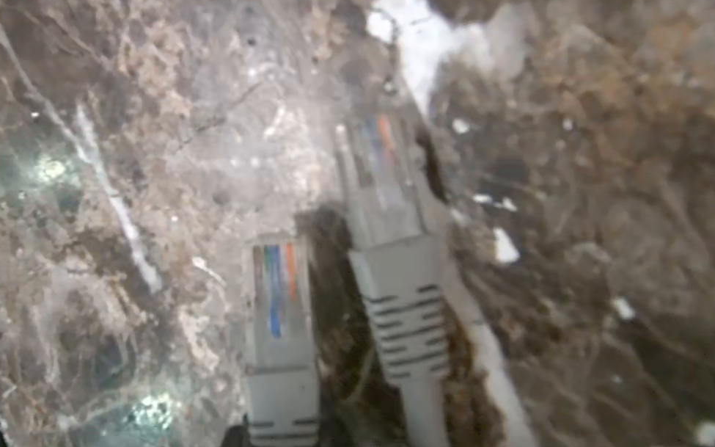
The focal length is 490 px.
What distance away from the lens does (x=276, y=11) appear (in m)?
0.092

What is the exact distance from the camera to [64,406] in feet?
0.447

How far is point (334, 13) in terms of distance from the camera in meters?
0.089

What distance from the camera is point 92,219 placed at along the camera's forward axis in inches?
4.66

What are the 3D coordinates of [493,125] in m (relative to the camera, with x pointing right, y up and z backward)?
(0.022, 0.016, -0.086)

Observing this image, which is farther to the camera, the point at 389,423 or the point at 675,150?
the point at 389,423

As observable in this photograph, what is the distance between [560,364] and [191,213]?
0.077 meters

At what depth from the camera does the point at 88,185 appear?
4.59 inches

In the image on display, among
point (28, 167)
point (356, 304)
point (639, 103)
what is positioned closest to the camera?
point (639, 103)

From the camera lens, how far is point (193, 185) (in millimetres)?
107

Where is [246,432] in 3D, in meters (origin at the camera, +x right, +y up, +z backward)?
(-0.020, -0.034, -0.089)

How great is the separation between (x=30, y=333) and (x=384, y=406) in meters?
0.104

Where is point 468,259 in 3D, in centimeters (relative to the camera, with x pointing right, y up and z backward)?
(1.9, -0.5, -9.2)

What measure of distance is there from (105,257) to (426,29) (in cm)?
9.2

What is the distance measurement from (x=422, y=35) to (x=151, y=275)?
0.264 feet

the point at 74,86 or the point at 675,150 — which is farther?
the point at 74,86

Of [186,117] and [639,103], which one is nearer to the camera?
[639,103]

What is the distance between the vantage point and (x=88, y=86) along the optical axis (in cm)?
11.0

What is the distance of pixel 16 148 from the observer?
12.2 cm

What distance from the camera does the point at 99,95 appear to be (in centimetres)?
11.0

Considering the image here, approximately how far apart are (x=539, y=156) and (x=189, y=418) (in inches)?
3.80

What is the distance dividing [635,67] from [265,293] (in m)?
0.067

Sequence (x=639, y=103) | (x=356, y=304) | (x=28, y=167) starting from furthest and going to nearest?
(x=28, y=167) > (x=356, y=304) > (x=639, y=103)
